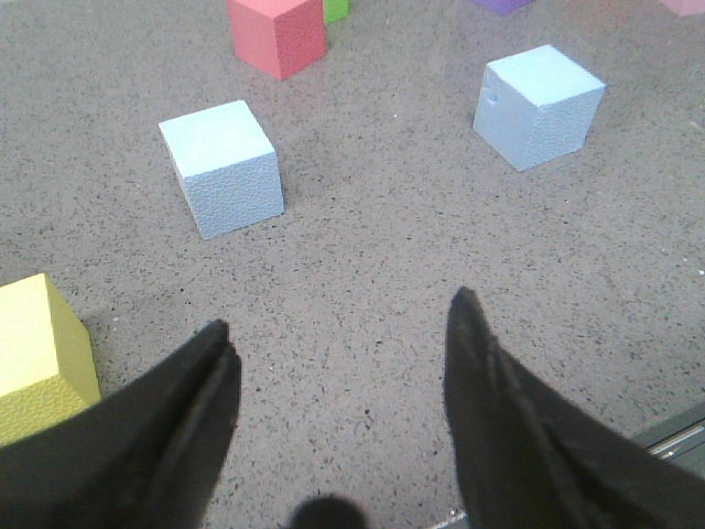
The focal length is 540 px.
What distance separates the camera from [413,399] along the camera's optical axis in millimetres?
293

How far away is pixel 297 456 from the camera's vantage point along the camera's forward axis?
275 millimetres

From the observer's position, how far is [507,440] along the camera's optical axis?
0.084 m

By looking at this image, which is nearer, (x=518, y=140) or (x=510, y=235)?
(x=510, y=235)

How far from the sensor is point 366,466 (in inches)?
10.68

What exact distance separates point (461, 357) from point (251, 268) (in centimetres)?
26.2

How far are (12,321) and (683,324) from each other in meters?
0.362

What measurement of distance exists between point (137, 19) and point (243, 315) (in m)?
0.397

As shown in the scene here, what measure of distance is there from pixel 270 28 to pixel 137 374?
298 millimetres

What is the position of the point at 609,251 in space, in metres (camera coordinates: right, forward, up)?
(0.169, 0.358, -0.008)

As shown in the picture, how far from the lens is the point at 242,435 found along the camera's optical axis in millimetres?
282

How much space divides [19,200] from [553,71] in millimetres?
396

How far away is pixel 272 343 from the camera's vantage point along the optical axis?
0.316 m

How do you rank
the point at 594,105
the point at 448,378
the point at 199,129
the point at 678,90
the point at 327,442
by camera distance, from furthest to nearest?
the point at 678,90 → the point at 594,105 → the point at 199,129 → the point at 327,442 → the point at 448,378

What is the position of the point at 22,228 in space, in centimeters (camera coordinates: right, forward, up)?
(-22.8, 37.6, 0.8)

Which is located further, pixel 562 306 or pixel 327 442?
pixel 562 306

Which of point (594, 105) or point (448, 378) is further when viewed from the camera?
point (594, 105)

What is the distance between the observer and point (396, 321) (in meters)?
0.325

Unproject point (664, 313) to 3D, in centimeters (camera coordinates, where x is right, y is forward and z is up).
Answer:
(18.7, 32.7, -4.4)

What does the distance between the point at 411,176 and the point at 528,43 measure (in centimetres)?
22.6

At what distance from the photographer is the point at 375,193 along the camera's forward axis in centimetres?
39.6

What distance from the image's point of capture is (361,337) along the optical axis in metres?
0.318

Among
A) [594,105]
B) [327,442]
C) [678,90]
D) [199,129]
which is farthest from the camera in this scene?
[678,90]
